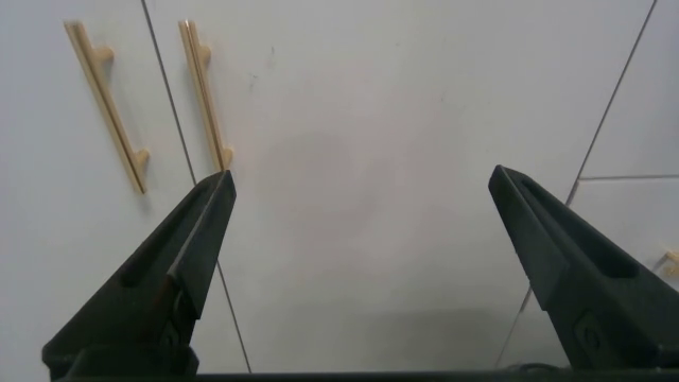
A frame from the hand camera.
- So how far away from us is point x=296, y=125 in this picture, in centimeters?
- About 30.0cm from the camera.
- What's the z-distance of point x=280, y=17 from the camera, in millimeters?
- 250mm or so.
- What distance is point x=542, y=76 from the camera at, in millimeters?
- It's about 284mm away.
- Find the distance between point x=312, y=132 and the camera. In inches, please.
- Roughly 12.0in from the viewpoint.
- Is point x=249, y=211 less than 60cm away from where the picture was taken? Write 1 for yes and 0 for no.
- 1
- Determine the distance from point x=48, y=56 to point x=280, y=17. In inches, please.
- About 6.9in, straight-line.
